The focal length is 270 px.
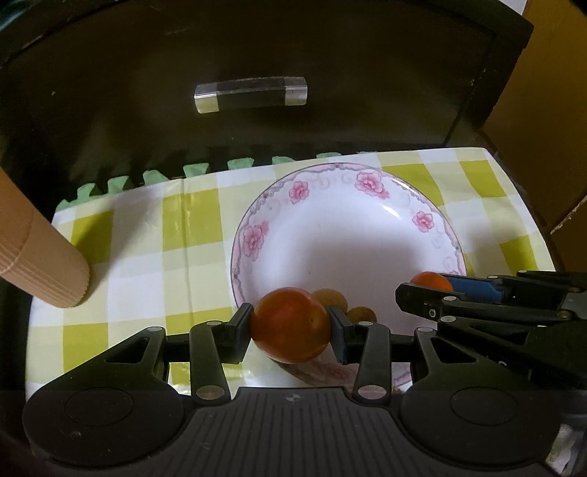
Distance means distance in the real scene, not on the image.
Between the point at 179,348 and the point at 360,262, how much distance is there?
0.161 metres

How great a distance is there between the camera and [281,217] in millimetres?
220

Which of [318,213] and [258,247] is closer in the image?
[258,247]

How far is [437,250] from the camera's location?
210 mm

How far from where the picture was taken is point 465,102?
0.728ft

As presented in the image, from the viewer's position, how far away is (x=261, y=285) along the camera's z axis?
19.4 cm

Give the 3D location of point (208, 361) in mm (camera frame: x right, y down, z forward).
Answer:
(-25, 35, 75)

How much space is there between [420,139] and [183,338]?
30.3 centimetres

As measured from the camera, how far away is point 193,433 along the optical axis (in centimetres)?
4.5

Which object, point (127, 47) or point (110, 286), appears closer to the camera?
point (127, 47)

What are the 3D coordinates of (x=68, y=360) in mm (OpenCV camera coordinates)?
(-193, 97, 163)

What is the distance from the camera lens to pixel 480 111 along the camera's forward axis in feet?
0.753

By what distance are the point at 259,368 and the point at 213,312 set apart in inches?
2.16

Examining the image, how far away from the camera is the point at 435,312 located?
138 millimetres

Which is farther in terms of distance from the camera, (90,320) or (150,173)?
(150,173)

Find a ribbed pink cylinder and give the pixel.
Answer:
[40, 257]

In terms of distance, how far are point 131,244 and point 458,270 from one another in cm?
28.0

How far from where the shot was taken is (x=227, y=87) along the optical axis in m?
0.184
